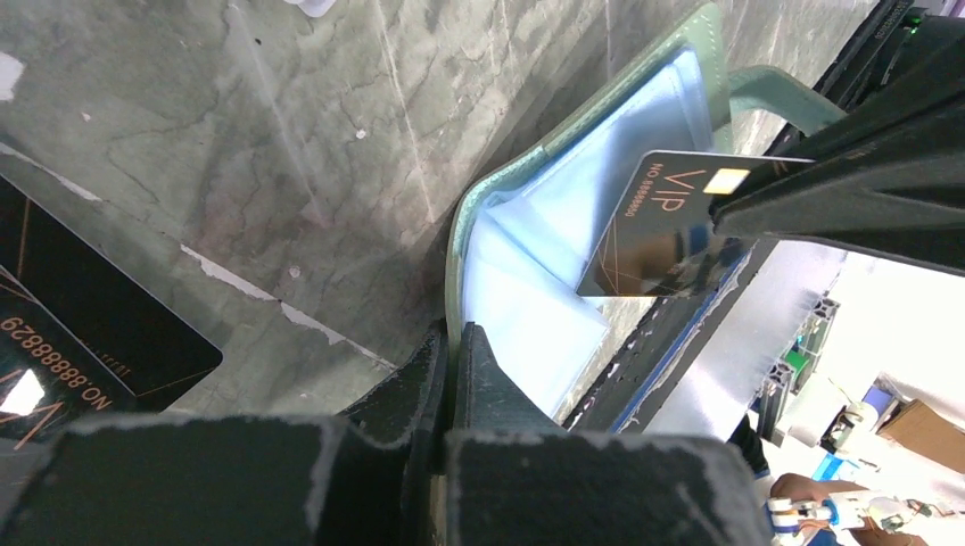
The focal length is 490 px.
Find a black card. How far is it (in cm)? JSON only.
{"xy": [151, 349], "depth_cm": 9.6}
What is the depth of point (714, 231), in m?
0.153
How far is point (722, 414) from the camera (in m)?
0.582
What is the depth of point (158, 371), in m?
0.099
